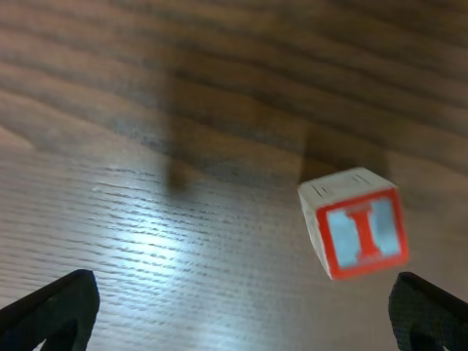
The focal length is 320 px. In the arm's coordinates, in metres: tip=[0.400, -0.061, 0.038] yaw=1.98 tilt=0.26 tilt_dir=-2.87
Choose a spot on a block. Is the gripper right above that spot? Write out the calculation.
Block: pixel (350, 201)
Going straight down, the gripper lands at: (235, 230)
Offset right in the picture ≈ 0.039 m
Offset up in the picture ≈ 0.022 m
Picture right, in the arm's axes = (cos(yaw), sin(yaw)) = (cos(1.98), sin(1.98)) = (-0.398, 0.917)
Picture up, in the arm's axes = (-sin(yaw), cos(yaw)) = (-0.917, -0.398)
Move = offset right × picture right + offset up × picture up = 0.039 × (-0.398, 0.917) + 0.022 × (-0.917, -0.398) = (-0.036, 0.027) m
Target = tip + move = (0.400, -0.061) + (-0.036, 0.027) = (0.364, -0.034) m
Length of the move = √((-0.036)² + 0.027²) = 0.045 m
Lined up (within 0.02 m)? 0.045 ≥ 0.02, so no
